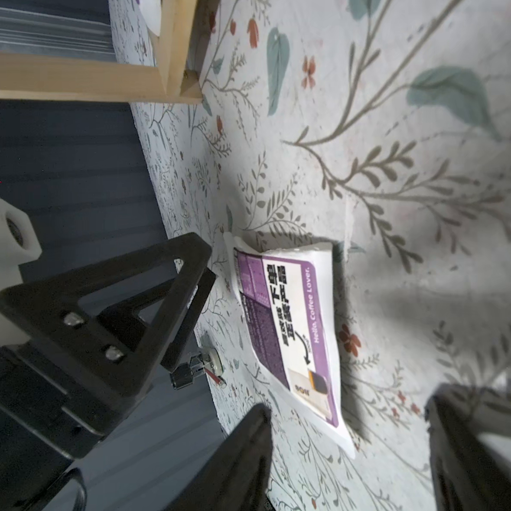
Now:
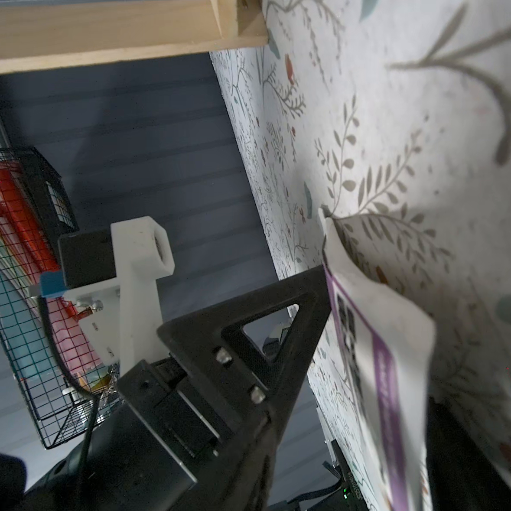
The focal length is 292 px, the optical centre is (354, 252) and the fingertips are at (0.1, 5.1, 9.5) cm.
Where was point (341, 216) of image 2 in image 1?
[255, 226]
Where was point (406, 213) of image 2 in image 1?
[292, 216]
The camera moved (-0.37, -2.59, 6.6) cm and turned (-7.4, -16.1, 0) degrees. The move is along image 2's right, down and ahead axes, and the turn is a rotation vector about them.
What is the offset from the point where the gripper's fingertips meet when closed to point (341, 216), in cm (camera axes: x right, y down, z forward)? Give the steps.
In image 1: (255, 226)
Lens distortion: small
Without the rotation = (255, 226) rotated by (7.4, 16.1, 0) degrees = (340, 190)
Shift in y = 190 - 216 = -26 px
Pixels from centre = 190 - 252 = -62 px
Depth = (focal length * move down - pixels from centre * move ahead) / shift = (292 * (-2.59) - (-62) * 6.6) / (-26) = (-756.28 - (-409.2)) / (-26) = -347.08 / (-26) = 13.3 cm
Right of the camera = (x - centre x) * depth / focal length = (341 - 354) * 13.3 / 292 = -0.6 cm
Down from the camera = (y - centre y) * depth / focal length = (216 - 252) * 13.3 / 292 = -1.6 cm
From the fingertips = (right, down, depth) - fingertips = (-0.6, -1.6, 13.3) - (0.1, 5.1, 9.5) = (-0.7, -6.7, 3.8) cm
If I closed now, would that point be between the fingertips? no
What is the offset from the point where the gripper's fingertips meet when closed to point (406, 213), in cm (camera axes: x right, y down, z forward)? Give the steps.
In image 1: (292, 216)
Lens distortion: small
Without the rotation = (292, 216) rotated by (7.4, 16.1, 0) degrees = (375, 178)
Shift in y = 178 - 213 = -35 px
Pixels from centre = 178 - 252 = -74 px
Depth = (focal length * move down - pixels from centre * move ahead) / shift = (292 * (-2.59) - (-74) * 6.6) / (-35) = (-756.28 - (-488.4)) / (-35) = -267.88 / (-35) = 7.7 cm
Right of the camera = (x - centre x) * depth / focal length = (406 - 354) * 7.7 / 292 = 1.4 cm
Down from the camera = (y - centre y) * depth / focal length = (213 - 252) * 7.7 / 292 = -1.0 cm
From the fingertips = (right, down, depth) - fingertips = (1.4, -1.0, 7.7) - (0.1, 5.1, 9.5) = (1.3, -6.1, -1.8) cm
If I closed now, would that point be between the fingertips? no
